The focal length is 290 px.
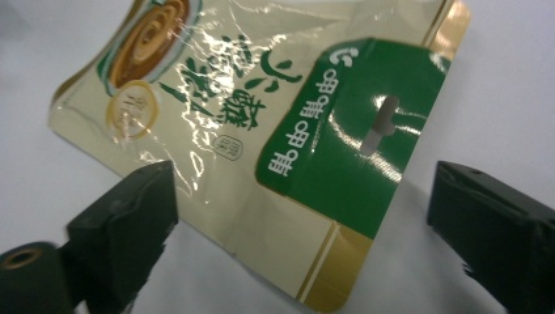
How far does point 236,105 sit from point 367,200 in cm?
7.0

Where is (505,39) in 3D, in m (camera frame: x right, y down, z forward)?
(0.105, -0.054, 0.129)

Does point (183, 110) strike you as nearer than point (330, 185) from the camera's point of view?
No

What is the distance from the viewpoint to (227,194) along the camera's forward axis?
115mm

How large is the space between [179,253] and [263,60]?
0.306ft

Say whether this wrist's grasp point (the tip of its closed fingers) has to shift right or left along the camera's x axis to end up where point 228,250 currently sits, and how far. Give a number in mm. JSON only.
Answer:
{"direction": "left", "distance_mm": 27}

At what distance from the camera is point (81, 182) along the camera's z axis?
0.140 m

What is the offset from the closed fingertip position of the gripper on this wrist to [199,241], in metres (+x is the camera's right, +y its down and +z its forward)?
(-0.041, 0.029, 0.005)

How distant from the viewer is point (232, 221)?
0.358 ft

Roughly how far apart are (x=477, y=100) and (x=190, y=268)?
0.139 metres

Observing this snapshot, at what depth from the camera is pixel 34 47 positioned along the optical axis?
0.190m

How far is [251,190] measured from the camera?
0.109 metres

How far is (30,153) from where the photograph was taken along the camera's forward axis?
0.153 metres

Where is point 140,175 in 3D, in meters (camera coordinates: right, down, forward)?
(-0.038, 0.005, 0.080)

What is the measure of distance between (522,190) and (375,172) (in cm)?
5.8

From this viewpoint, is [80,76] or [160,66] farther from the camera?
[80,76]

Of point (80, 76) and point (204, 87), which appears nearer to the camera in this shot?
point (204, 87)

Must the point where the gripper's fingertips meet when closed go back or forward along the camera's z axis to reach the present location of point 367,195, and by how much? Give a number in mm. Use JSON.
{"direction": "back", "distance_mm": 20}

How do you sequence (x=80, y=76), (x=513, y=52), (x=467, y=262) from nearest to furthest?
(x=467, y=262)
(x=513, y=52)
(x=80, y=76)

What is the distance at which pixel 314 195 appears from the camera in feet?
0.320

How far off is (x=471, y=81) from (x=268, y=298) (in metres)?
0.124

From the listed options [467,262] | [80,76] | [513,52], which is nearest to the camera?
[467,262]

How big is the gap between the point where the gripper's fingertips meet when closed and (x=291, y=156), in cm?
1.0

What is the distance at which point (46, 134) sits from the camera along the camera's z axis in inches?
6.18

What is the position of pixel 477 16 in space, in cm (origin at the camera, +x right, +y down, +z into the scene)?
(9.8, -6.9, 13.8)

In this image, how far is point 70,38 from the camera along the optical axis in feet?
0.616

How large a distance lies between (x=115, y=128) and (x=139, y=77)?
0.027 metres
